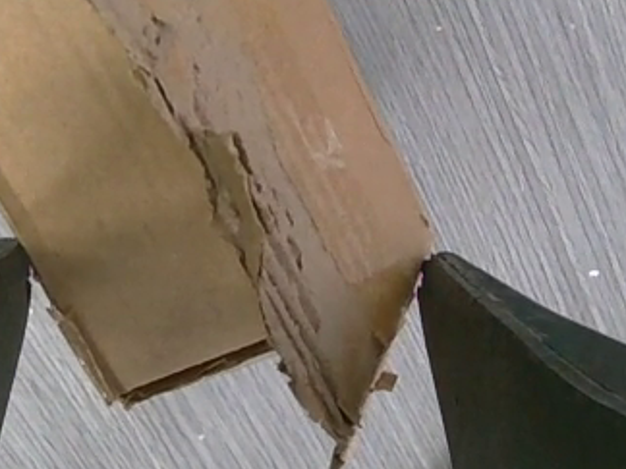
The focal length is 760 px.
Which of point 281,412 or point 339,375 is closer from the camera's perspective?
point 339,375

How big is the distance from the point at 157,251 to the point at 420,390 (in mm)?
177

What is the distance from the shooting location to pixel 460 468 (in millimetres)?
130

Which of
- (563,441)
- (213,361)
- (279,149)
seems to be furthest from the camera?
(213,361)

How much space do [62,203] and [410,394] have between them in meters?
0.188

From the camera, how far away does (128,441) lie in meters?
0.264

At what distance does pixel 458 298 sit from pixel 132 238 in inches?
2.27

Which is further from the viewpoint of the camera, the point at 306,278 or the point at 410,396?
the point at 410,396

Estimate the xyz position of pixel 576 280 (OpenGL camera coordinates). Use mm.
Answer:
(97, -17, -295)

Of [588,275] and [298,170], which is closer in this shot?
[298,170]

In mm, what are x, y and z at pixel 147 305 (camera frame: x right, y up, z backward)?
(-31, -13, -140)

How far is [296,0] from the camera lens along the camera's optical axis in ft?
0.401

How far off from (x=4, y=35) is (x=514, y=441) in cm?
10.0

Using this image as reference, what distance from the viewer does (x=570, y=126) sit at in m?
0.275

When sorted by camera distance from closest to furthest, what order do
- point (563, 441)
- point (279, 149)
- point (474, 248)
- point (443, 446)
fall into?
point (563, 441), point (279, 149), point (474, 248), point (443, 446)

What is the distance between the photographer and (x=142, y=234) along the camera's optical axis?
135mm

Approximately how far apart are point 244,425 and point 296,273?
174 millimetres

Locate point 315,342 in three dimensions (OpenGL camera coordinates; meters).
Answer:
(0.000, -0.016, -0.117)

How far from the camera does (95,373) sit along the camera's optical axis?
0.146 meters

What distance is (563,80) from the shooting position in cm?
26.9

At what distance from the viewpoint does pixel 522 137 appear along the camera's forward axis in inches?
10.66

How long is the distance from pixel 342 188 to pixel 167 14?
1.77 inches

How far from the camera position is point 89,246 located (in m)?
0.135
